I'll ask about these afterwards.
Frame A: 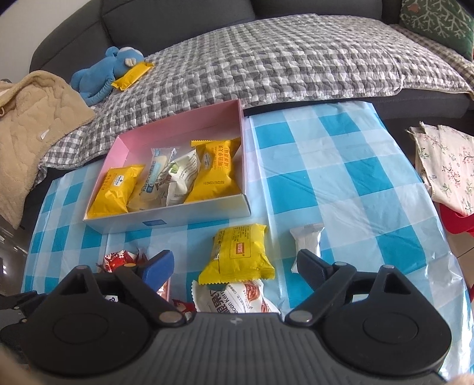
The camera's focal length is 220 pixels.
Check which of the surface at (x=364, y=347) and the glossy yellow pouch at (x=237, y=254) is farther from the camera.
Looking at the surface at (x=364, y=347) and the glossy yellow pouch at (x=237, y=254), the one further back is the glossy yellow pouch at (x=237, y=254).
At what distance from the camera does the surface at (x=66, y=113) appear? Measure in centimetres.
The depth at the surface at (x=66, y=113) is 47.8 centimetres.
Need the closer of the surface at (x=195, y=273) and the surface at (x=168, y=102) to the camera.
Comparing how far the surface at (x=195, y=273) and the surface at (x=168, y=102) are from the camera, the nearer is the surface at (x=195, y=273).
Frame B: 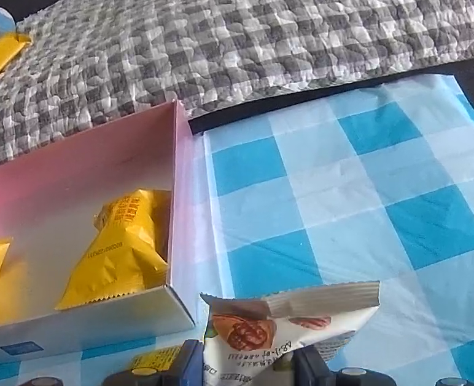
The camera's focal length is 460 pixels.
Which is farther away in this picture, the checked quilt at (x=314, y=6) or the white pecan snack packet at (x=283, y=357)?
Depth comparison of the checked quilt at (x=314, y=6) and the white pecan snack packet at (x=283, y=357): the farther is the checked quilt.
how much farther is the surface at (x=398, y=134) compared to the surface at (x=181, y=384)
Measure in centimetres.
The distance from the camera to the surface at (x=398, y=134) exceeds that to the surface at (x=181, y=384) by 24.4 centimetres.
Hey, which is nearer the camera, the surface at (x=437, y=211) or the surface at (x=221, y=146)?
For the surface at (x=437, y=211) versus the surface at (x=221, y=146), closer to the camera is the surface at (x=437, y=211).
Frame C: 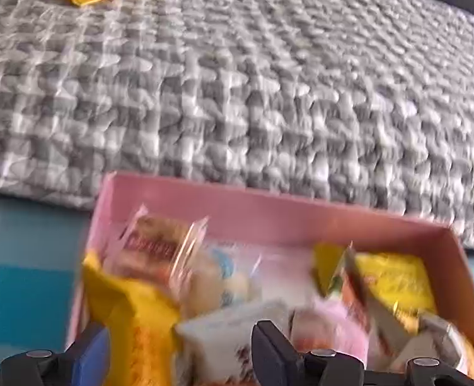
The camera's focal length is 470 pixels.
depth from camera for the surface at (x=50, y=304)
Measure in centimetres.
The surface at (x=50, y=304) has a depth from the camera of 25.4 centimetres.
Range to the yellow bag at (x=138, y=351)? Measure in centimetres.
Measured from the camera, the yellow bag at (x=138, y=351) is 18.9 centimetres away.
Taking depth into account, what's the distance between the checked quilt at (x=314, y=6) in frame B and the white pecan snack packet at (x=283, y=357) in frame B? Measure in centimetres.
Measured in 3D, the distance from the checked quilt at (x=314, y=6) in frame B to the white pecan snack packet at (x=283, y=357) in frame B is 37.0 centimetres.
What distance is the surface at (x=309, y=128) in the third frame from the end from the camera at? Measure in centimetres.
The range from the camera to the surface at (x=309, y=128) in the third frame from the end is 32.4 centimetres.
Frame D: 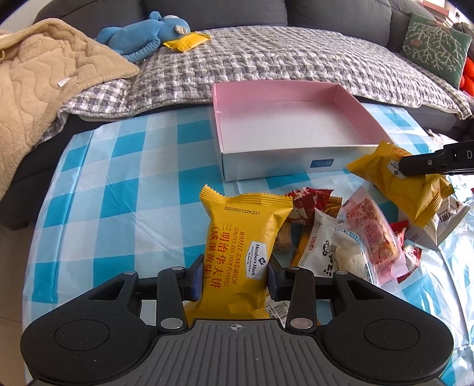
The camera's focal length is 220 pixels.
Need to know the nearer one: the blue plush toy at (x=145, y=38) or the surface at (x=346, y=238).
From the camera's viewpoint, the closer of the blue plush toy at (x=145, y=38) and the surface at (x=346, y=238) is the surface at (x=346, y=238).
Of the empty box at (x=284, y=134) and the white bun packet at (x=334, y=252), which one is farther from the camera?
As for the white bun packet at (x=334, y=252) and the empty box at (x=284, y=134), the farther away is the empty box.
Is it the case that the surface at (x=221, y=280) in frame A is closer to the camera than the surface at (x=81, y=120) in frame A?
yes
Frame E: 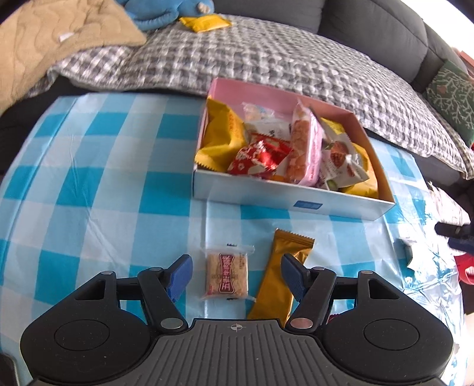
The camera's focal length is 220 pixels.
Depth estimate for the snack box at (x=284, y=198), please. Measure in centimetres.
The range from the camera to the snack box at (x=284, y=198) is 22.8 centimetres.
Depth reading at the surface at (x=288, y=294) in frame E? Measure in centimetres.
The surface at (x=288, y=294) in frame E sits 18.4 centimetres from the camera.
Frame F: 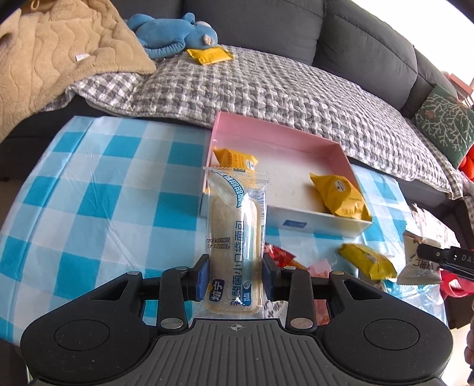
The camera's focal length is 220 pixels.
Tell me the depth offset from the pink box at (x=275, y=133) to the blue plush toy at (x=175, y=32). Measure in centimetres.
Depth-wise, the blue plush toy at (x=175, y=32) exceeds the pink box at (x=275, y=133) by 8.6 centimetres.
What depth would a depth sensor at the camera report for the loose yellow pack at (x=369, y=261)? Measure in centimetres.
The z-distance from the camera to the loose yellow pack at (x=369, y=261) is 24.2 centimetres.
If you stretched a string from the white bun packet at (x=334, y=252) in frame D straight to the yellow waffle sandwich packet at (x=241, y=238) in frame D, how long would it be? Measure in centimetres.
The estimated distance from the yellow waffle sandwich packet at (x=241, y=238) in frame D to the white bun packet at (x=334, y=252) in frame D is 9.4 centimetres.
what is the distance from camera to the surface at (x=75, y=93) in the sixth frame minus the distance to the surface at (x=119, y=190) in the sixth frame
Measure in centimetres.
The distance from the camera to the surface at (x=75, y=93) in the sixth frame minus the distance to the surface at (x=119, y=190) in the sixth frame comes out to 5.4 centimetres.
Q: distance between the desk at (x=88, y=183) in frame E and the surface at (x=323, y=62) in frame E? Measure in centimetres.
The desk at (x=88, y=183) in frame E and the surface at (x=323, y=62) in frame E sit about 47.5 centimetres from each other.
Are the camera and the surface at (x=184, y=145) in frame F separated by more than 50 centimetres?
no
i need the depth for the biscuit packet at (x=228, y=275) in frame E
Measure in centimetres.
Relative to the camera, the biscuit packet at (x=228, y=275) in frame E sits at a depth of 18.3 centimetres.
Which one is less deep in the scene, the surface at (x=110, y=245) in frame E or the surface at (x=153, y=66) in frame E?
Of the surface at (x=110, y=245) in frame E and the surface at (x=153, y=66) in frame E, the one in front from the camera's view is the surface at (x=110, y=245) in frame E.
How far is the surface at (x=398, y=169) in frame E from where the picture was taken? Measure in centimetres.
Along the camera's viewing axis, the surface at (x=398, y=169) in frame E is 35.7 centimetres out.
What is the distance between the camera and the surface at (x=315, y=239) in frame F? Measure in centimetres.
The camera's distance to the surface at (x=315, y=239) in frame F comes out to 29.9 centimetres.
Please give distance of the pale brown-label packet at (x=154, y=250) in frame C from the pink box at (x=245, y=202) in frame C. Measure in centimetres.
The distance from the pale brown-label packet at (x=154, y=250) in frame C to the pink box at (x=245, y=202) in frame C is 7.0 centimetres.
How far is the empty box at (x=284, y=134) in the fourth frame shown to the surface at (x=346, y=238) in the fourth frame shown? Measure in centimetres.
Taking depth into account, the empty box at (x=284, y=134) in the fourth frame shown and the surface at (x=346, y=238) in the fourth frame shown are 20.6 centimetres apart.
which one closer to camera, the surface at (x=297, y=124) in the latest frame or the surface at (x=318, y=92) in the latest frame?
Between the surface at (x=297, y=124) in the latest frame and the surface at (x=318, y=92) in the latest frame, the one more in the foreground is the surface at (x=297, y=124) in the latest frame.
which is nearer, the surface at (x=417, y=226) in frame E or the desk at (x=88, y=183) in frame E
Weighing the surface at (x=417, y=226) in frame E against the desk at (x=88, y=183) in frame E for camera distance, the nearer is the desk at (x=88, y=183) in frame E.
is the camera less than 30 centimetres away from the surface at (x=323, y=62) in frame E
no
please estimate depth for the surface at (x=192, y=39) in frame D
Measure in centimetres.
Looking through the camera, the surface at (x=192, y=39) in frame D is about 46.4 centimetres away.
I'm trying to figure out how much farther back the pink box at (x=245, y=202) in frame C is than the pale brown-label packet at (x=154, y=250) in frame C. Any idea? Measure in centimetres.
The range offset of the pink box at (x=245, y=202) in frame C beyond the pale brown-label packet at (x=154, y=250) in frame C is 4.0 centimetres.
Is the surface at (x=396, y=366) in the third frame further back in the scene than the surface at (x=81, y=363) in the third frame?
yes
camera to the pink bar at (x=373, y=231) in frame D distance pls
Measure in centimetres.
The distance from the camera to the pink bar at (x=373, y=231) in frame D is 18.6 centimetres.
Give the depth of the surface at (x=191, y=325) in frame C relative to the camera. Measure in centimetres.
The surface at (x=191, y=325) in frame C lies at roughly 22.3 centimetres from the camera.
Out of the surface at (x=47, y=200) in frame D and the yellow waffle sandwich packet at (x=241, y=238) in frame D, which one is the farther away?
Measured from the camera, the farther of the surface at (x=47, y=200) in frame D and the yellow waffle sandwich packet at (x=241, y=238) in frame D is the surface at (x=47, y=200) in frame D.
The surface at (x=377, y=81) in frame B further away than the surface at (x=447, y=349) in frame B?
yes
